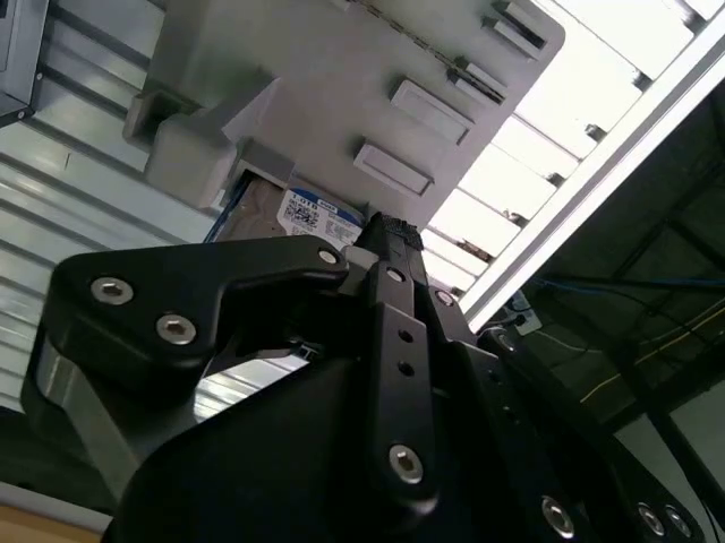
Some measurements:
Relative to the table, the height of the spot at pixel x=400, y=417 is 26.8 centimeters.
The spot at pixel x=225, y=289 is 24.7 centimeters above the table.
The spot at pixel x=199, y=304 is 25.4 centimeters above the table.
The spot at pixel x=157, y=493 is 28.6 centimeters above the table.
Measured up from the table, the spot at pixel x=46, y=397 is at 26.6 centimeters.
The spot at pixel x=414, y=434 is 27.1 centimeters above the table.
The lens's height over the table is 31.6 centimeters.
